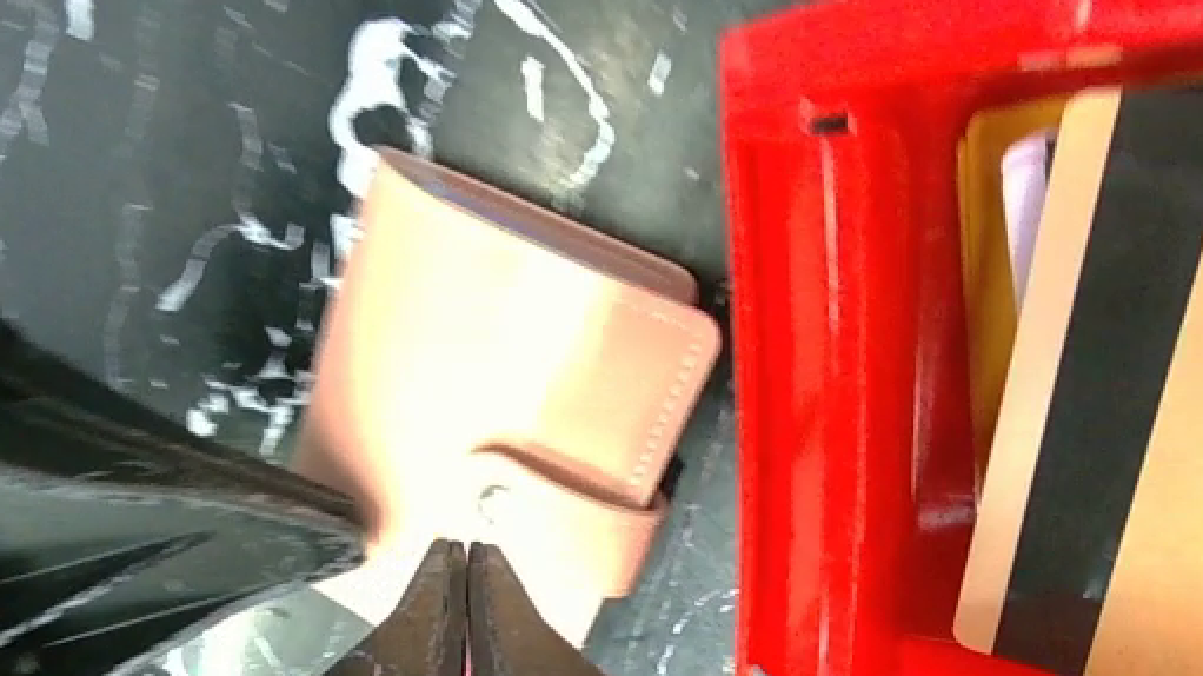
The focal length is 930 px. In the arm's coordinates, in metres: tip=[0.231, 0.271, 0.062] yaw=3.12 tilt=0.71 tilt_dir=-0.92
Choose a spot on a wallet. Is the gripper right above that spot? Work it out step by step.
Wallet: at (514, 361)
Spot straight below the gripper: (563, 490)
Gap right in the picture ~ -0.011 m
Gap up in the picture ~ 0.026 m
Picture right, in the arm's axes = (cos(yaw), sin(yaw)) = (cos(3.12), sin(3.12)) = (-1.000, 0.022)
Picture up, in the arm's axes = (-sin(yaw), cos(yaw)) = (-0.022, -1.000)
Move = gap right * picture right + gap up * picture up = -0.011 * (-1.000, 0.022) + 0.026 * (-0.022, -1.000) = (0.010, -0.026) m
Target = tip + move = (0.231, 0.271) + (0.010, -0.026) = (0.241, 0.245) m
Distance to move = sqrt(0.010**2 + (-0.026)**2) = 0.028 m
Lined up (within 0.02 m)? 0.028 >= 0.02, so no
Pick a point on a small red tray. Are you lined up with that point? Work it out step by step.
Small red tray: at (851, 95)
Spot straight below the gripper: (563, 490)
Gap right in the picture ~ 0.049 m
Gap up in the picture ~ 0.071 m
Picture right, in the arm's axes = (cos(yaw), sin(yaw)) = (cos(3.12), sin(3.12)) = (-1.000, 0.022)
Picture up, in the arm's axes = (-sin(yaw), cos(yaw)) = (-0.022, -1.000)
Move = gap right * picture right + gap up * picture up = 0.049 * (-1.000, 0.022) + 0.071 * (-0.022, -1.000) = (-0.051, -0.070) m
Target = tip + move = (0.231, 0.271) + (-0.051, -0.070) = (0.180, 0.201) m
Distance to move = sqrt((-0.051)**2 + (-0.070)**2) = 0.087 m
Lined up (within 0.02 m)? 0.087 >= 0.02, so no
